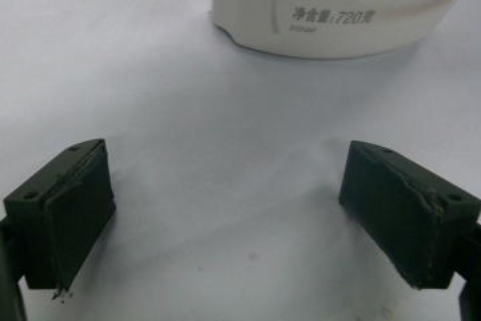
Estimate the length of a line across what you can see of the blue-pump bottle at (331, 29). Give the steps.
Real size ≈ 9.0 cm
Edges: (225, 29), (432, 29)
Apparent size = 432 − 225 = 207 px
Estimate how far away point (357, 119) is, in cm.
11.6
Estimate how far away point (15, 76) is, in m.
0.126
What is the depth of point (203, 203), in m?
0.102
